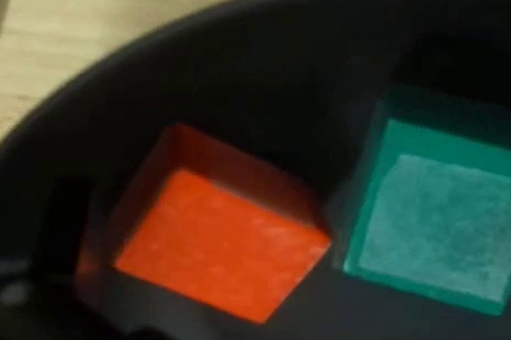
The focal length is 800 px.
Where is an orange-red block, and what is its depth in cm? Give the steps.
Location: (216, 217)
Opposite edges: (128, 186), (310, 270)
Size in pixels = sqrt((310 - 128)^2 + (270 - 186)^2) = 200 px
Physical size: about 4.0 cm
Distance from the camera = focal length * physical size / size in pixels = 800 * 4.0 / 200 = 16.0 cm
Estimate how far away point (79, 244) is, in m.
0.130
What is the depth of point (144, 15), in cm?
17.4
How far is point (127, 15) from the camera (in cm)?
17.5
